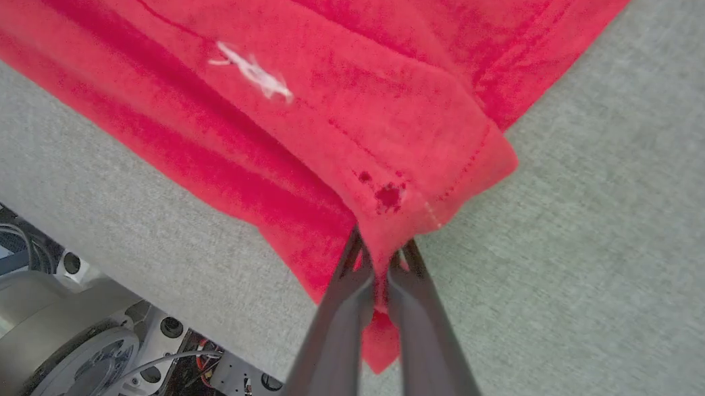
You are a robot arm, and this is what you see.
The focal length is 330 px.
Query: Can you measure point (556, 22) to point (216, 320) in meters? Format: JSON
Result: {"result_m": 0.163}
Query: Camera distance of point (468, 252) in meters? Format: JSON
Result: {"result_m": 0.113}
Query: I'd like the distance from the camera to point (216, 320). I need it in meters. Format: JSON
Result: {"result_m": 0.146}
